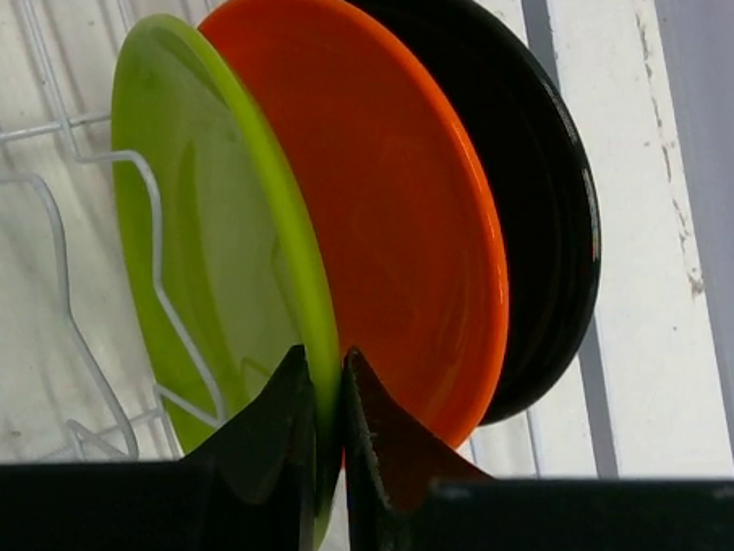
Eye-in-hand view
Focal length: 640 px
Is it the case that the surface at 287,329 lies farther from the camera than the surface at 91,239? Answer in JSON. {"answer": false}
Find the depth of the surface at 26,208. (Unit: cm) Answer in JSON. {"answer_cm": 22.2}
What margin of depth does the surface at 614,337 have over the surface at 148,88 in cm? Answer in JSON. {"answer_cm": 20.5}
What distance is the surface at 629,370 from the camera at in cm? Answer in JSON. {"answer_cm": 39.8}
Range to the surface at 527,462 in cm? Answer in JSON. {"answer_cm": 36.4}
